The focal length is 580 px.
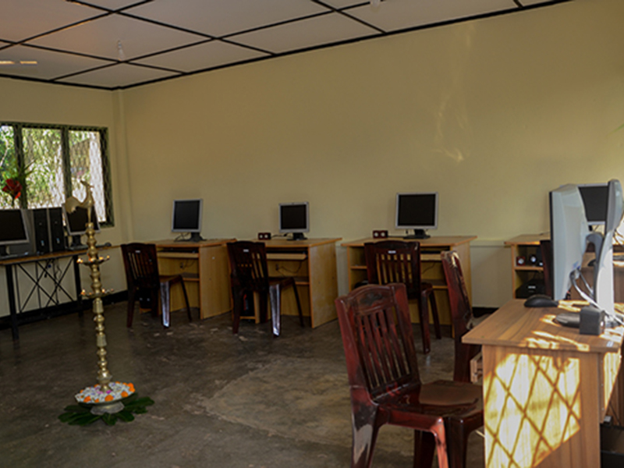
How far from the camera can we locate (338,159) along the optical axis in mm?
6312

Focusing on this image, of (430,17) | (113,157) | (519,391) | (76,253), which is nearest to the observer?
(519,391)

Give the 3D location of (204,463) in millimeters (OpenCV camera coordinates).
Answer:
(-553, 1183, 2962)

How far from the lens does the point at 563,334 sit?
2.11 metres

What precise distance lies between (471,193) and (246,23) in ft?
8.69

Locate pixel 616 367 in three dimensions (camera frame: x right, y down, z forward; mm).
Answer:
(1427, 627, 2735)

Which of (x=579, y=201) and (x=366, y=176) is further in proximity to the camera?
(x=366, y=176)

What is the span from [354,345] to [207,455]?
1.29 meters

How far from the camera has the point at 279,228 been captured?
6.40 meters

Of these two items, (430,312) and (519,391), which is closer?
(519,391)

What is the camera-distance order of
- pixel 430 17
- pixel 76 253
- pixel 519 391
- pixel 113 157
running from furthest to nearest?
pixel 113 157, pixel 76 253, pixel 430 17, pixel 519 391

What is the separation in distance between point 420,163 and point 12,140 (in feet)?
15.3

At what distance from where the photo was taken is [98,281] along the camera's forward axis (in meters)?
3.62

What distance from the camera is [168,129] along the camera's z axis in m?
7.49

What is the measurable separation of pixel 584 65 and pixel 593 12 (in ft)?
1.46

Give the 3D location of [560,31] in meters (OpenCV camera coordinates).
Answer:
(2.18, -1.78, 5.12)

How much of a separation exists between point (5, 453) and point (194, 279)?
127 inches

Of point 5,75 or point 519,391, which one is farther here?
point 5,75

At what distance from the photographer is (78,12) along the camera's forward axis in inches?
178

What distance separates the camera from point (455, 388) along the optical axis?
2484 mm

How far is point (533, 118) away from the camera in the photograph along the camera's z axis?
531cm

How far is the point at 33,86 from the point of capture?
22.6 ft

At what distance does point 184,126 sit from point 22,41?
7.71 ft
